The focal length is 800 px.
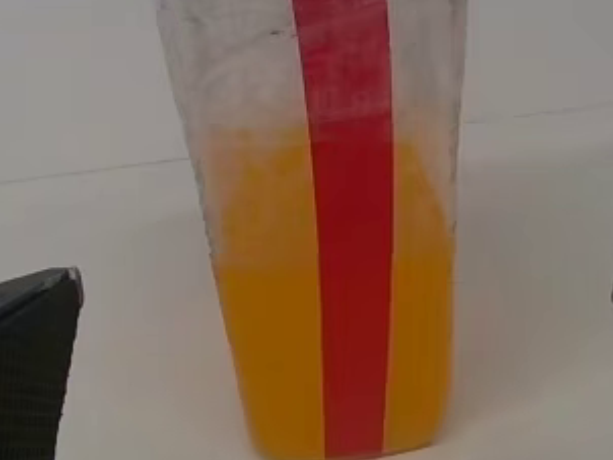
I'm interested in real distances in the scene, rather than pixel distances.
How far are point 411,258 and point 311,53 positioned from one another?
0.04 metres

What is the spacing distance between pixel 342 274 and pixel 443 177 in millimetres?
23

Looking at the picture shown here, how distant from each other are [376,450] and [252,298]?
0.155 feet

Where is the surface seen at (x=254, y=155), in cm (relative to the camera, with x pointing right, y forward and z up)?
(-0.8, 12.0, 1.1)

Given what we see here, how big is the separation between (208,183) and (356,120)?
26 mm

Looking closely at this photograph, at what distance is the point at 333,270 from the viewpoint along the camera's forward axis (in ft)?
0.43

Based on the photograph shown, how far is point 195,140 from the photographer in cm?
12.2

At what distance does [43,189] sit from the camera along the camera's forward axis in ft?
0.81

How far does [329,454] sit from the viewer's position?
16.0 centimetres

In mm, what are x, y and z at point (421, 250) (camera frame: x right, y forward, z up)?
(19, 134, -3)

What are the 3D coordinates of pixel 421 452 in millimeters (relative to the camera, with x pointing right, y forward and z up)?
(23, 164, -45)

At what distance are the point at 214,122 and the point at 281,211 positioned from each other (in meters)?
0.02

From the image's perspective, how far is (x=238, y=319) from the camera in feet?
0.46

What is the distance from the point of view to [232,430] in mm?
171

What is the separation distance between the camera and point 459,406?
6.77 inches

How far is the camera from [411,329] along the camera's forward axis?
5.62 inches

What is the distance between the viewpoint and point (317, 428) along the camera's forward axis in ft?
0.51
